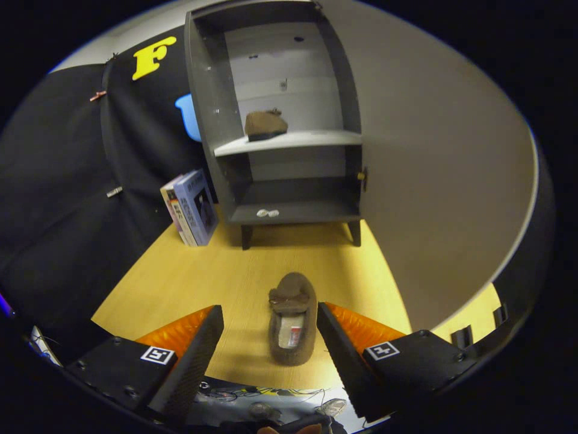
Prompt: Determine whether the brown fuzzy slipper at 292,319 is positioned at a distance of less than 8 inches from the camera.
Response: Nope.

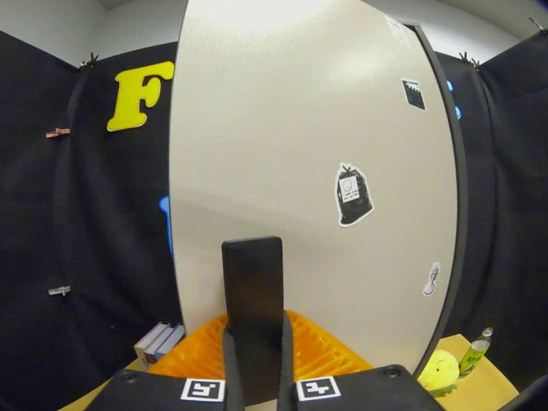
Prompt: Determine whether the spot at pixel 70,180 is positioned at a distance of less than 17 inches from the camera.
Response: Nope.

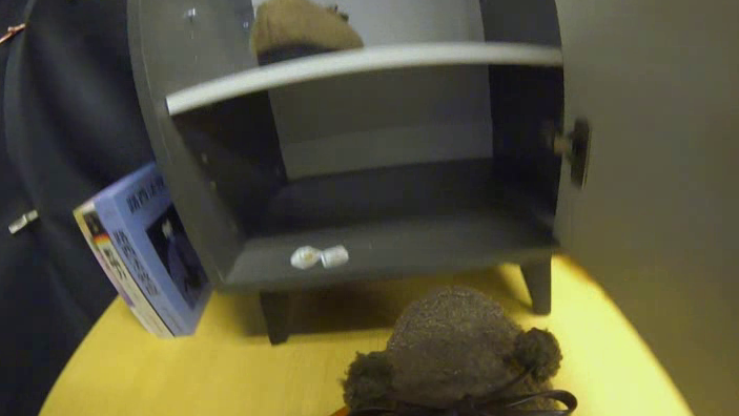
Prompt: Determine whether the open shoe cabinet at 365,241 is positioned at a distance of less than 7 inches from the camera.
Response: Nope.

